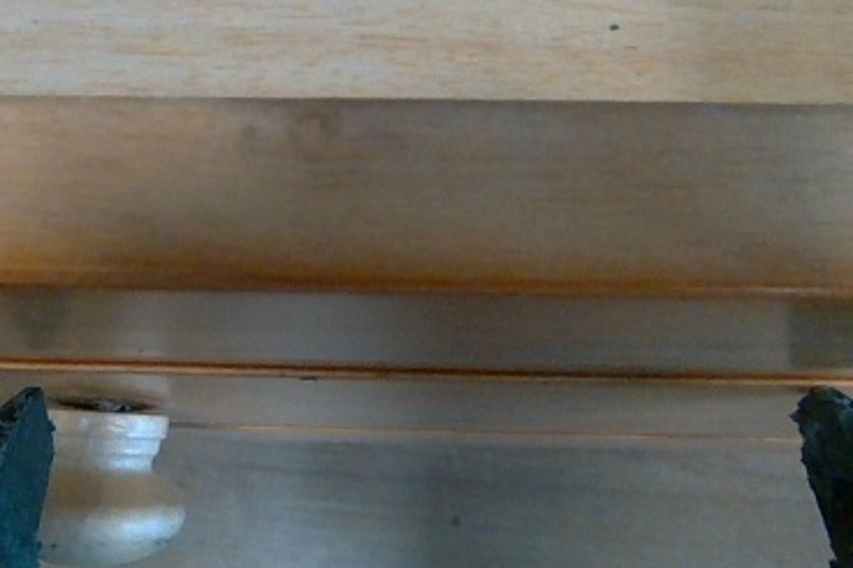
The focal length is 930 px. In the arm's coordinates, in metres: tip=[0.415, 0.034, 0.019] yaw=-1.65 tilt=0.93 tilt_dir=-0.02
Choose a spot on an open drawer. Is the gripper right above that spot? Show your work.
Open drawer: at (334, 195)
Where the gripper would land: (408, 410)
Error right in the picture ≈ -0.006 m
Error up in the picture ≈ 0.010 m
Picture right, in the arm's axes = (cos(yaw), sin(yaw)) = (cos(-1.65), sin(-1.65)) = (-0.079, -0.997)
Picture up, in the arm's axes = (-sin(yaw), cos(yaw)) = (0.997, -0.079)
Move = error right × picture right + error up × picture up = -0.006 × (-0.079, -0.997) + 0.010 × (0.997, -0.079) = (0.010, 0.005) m
Target = tip + move = (0.415, 0.034) + (0.010, 0.005) = (0.425, 0.039) m
Length of the move = √(0.010² + 0.005²) = 0.011 m
Lined up (within 0.02 m)? 0.011 < 0.02, so yes
